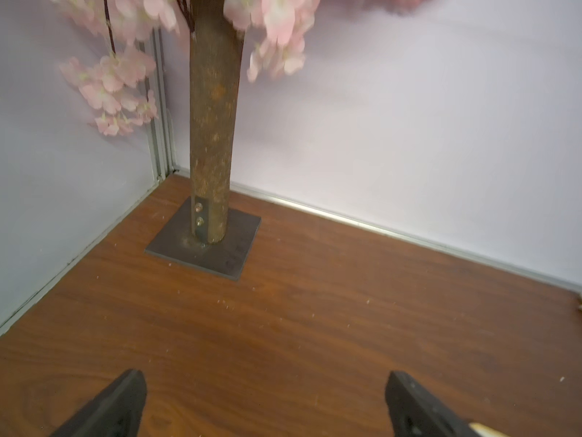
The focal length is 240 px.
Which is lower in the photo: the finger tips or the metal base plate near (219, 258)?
the finger tips
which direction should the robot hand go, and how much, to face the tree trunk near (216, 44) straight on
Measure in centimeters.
4.3 cm to the left, 13.2 cm up
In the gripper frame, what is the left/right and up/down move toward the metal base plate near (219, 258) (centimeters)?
6.7 cm to the left, 10.6 cm down
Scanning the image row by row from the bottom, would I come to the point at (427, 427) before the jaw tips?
yes
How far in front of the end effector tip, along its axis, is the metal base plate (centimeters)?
approximately 24.6 cm
